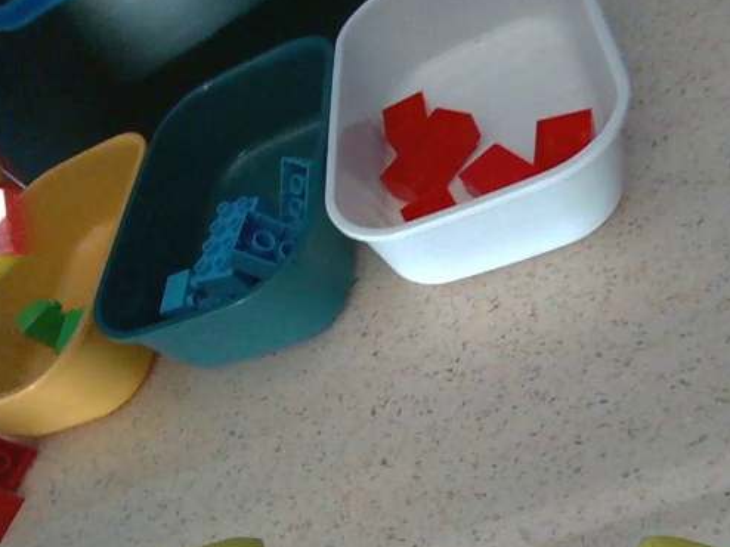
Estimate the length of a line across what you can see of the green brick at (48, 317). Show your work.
Actual size ≈ 3.5 cm
Edges: (36, 340), (58, 301)
Apparent size = √((58 − 36)² + (340 − 301)²) = 45 px
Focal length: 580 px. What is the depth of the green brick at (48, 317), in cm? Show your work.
Distance from the camera = focal length × actual size ÷ apparent size = 580 × 3.5 ÷ 45 = 45.1 cm
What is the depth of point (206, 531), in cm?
32.3
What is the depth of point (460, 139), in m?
0.365
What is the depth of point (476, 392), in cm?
29.6
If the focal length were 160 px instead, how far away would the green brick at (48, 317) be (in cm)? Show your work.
Distance from the camera = focal length × actual size ÷ apparent size = 160 × 3.5 ÷ 45 = 12.4 cm
